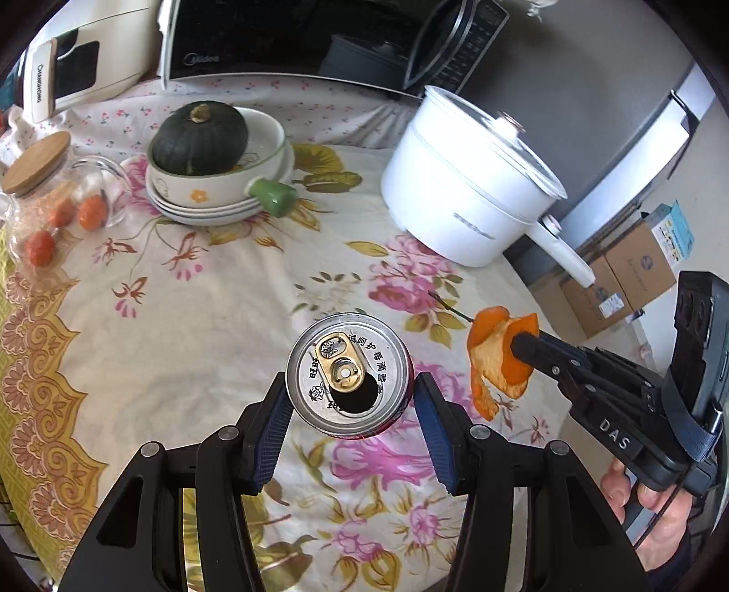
If I'm looking through this camera, how far away is the surface at (271, 318) (cm)?
=> ~23.6cm.
Guess how far the surface at (213, 282) is from the lens. Measure in cm.
=> ~22.9cm.
Tell me which of the surface at (325, 416) and the surface at (314, 450) sits nearer to the lens.
=> The surface at (325, 416).
Give an estimate of the distance between the surface at (314, 450) and the surface at (271, 318). Measure in cm.
=> ~11.6cm.
Q: distance between the surface at (325, 416) and the surface at (213, 282) (cm)?
=> ~19.2cm.
I want to know how far the surface at (196, 250) is from the camera. Measure in cm.
=> ~23.2cm.
